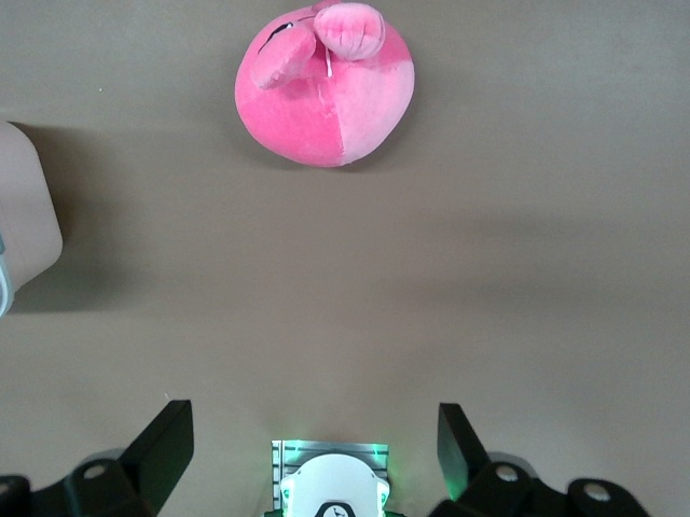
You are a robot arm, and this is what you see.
Prompt: what is distance of the spot at column 369, row 21 to the camera
Give it in cm. Number only.
Response: 32

Prompt: Work out how far the spot at column 205, row 233 is from the camera's viewpoint. Give it in cm. Number only.
Response: 56

Prompt: For this image, determine the depth of the toy located at column 323, row 93. Give it in cm. Number only.
Response: 37

Prompt: Distance from the spot at column 119, row 209 to the toy located at column 323, row 93 in cm? Number only.
Response: 34

Prompt: Tell me the distance between the spot at column 195, row 393 and the spot at column 369, row 21. Give it in cm. Number only.
Response: 58

Prompt: Work out how far the spot at column 387, row 17 is from the camera's viewpoint. Give it in cm. Number only.
Response: 47

Prompt: what is distance of the spot at column 195, row 393 to the camera
Give it in cm. Number only.
Response: 66

